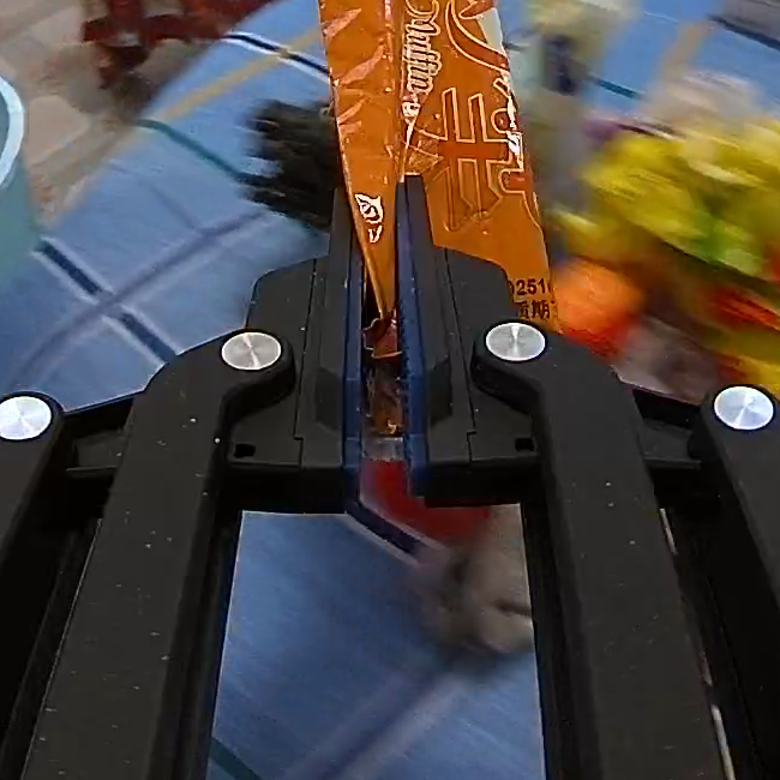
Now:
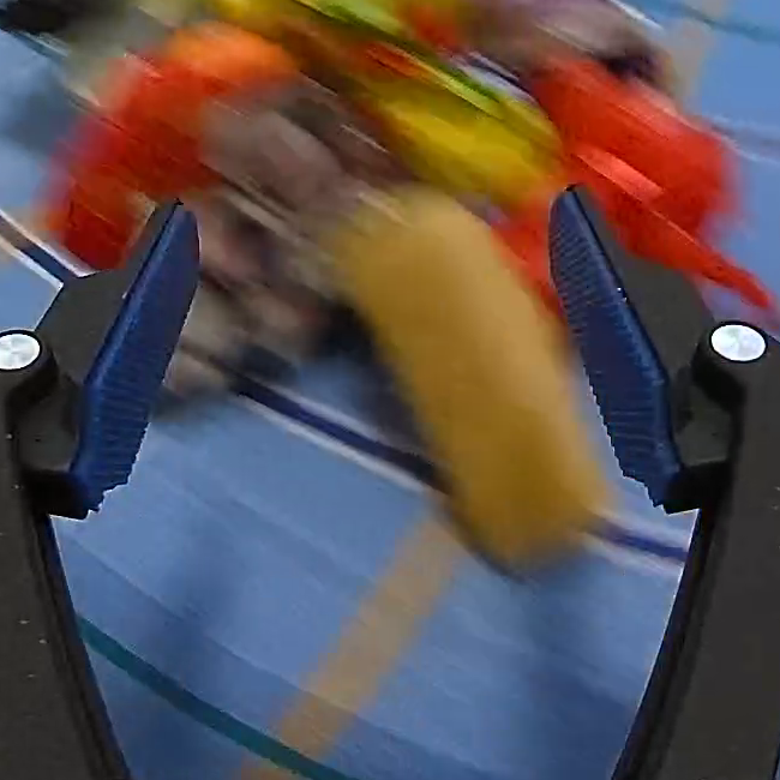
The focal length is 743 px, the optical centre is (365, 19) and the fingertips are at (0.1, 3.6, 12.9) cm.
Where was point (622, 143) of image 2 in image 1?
out of view
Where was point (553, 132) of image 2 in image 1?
out of view
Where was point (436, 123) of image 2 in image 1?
out of view
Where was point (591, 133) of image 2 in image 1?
out of view
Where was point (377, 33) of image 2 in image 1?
[739, 277]
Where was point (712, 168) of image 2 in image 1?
out of view
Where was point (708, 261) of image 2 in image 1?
out of view
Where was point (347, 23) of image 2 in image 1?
[712, 267]
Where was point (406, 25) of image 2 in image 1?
[764, 267]
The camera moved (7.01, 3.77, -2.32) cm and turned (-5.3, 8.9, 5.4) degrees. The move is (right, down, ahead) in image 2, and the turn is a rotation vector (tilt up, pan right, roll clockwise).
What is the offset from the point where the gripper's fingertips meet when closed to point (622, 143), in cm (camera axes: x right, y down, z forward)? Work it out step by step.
Same point in image 1: out of view, so can't triangulate
Depth: about 19.6 cm
Right of the camera: about 7.1 cm
Down from the camera: about 3.5 cm
From the fingertips = (right, down, depth) - fingertips = (7.1, 3.5, 19.6) - (0.1, 3.6, 12.9) = (7.0, -0.1, 6.7) cm
Between the fingers? no
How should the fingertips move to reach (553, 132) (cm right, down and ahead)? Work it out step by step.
Same point in image 1: out of view, so can't triangulate
Depth: about 21.1 cm
Right of the camera: about 5.5 cm
Down from the camera: about 3.3 cm
From the fingertips = (right, down, depth) - fingertips = (5.5, 3.3, 21.1) - (0.1, 3.6, 12.9) = (5.4, -0.3, 8.2) cm
Between the fingers? no
